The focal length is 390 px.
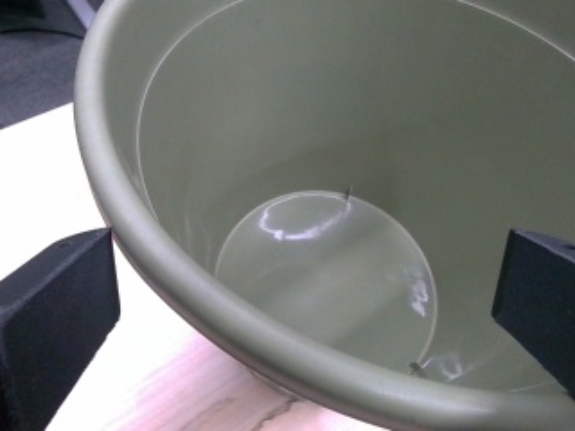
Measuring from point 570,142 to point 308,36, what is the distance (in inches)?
5.05

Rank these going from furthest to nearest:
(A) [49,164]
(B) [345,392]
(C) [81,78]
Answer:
1. (A) [49,164]
2. (C) [81,78]
3. (B) [345,392]

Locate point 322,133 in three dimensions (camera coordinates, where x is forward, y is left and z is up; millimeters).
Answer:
(212, -19, 44)

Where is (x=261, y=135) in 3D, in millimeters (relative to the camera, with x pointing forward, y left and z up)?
(202, 14, 42)

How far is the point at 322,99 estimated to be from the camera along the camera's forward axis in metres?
0.203

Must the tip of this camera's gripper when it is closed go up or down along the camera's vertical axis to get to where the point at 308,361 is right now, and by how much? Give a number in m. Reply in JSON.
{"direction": "down", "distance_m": 0.022}

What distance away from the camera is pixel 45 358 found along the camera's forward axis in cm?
6.0

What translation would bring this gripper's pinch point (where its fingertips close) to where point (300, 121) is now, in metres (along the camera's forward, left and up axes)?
(0.093, -0.002, 0.056)

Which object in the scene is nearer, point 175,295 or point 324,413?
point 175,295

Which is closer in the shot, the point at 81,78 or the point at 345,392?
the point at 345,392

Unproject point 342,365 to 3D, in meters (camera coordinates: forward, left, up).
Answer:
(0.077, -0.011, -0.029)

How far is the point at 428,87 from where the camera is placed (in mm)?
199

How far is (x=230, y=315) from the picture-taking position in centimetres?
7.9

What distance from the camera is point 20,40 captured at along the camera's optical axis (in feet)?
4.673

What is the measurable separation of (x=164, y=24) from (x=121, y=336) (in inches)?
7.92

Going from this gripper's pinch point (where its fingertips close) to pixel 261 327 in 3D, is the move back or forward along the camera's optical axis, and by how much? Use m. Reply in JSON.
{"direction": "back", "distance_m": 0.035}

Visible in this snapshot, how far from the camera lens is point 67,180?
32.0cm

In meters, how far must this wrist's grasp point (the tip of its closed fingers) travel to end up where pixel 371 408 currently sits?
0.050

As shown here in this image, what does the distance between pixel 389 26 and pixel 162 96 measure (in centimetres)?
11.3

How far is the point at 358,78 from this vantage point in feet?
0.656

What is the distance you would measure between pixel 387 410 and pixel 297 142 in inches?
6.19

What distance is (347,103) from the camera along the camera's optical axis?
0.674 ft

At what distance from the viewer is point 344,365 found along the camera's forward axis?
7.7cm

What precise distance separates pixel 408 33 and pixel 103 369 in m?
0.266

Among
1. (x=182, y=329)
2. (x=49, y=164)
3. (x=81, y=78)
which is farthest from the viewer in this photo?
(x=49, y=164)

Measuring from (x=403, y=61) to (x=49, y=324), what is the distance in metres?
0.191

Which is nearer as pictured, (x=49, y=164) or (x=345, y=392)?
(x=345, y=392)
